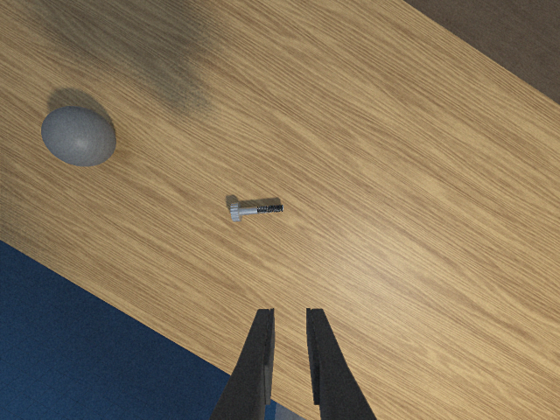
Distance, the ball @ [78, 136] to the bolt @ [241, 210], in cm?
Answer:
18.5 centimeters.
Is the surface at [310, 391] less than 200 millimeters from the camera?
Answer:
No.
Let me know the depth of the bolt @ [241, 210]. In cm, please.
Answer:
30.5 centimeters.
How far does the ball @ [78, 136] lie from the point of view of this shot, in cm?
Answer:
25.8 centimeters.
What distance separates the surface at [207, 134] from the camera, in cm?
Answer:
30.8 centimeters.
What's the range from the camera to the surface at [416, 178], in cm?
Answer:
30.1 centimeters.
